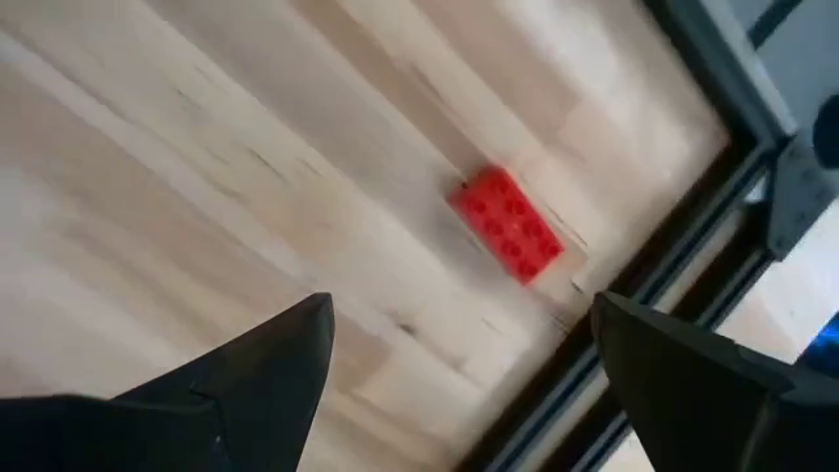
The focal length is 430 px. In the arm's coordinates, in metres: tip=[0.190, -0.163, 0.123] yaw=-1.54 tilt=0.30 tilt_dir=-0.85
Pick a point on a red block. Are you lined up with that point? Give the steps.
Red block: pixel (506, 224)
Spot straight below the gripper: (389, 230)
Gap right in the image ≈ 0.063 m
Gap up in the image ≈ 0.003 m
Image right, in the arm's axes = (cos(yaw), sin(yaw)) = (cos(-1.54), sin(-1.54)) = (0.031, -1.000)
Image up, in the arm's axes = (-sin(yaw), cos(yaw)) = (1.000, 0.031)
Move = gap right × image right + gap up × image up = 0.063 × (0.031, -1.000) + 0.003 × (1.000, 0.031) = (0.005, -0.063) m
Goal = tip + move = (0.190, -0.163) + (0.005, -0.063) = (0.195, -0.226) m
Distance to move = √(0.005² + (-0.063)²) = 0.063 m
Lined up (within 0.02 m)? 0.063 ≥ 0.02, so no
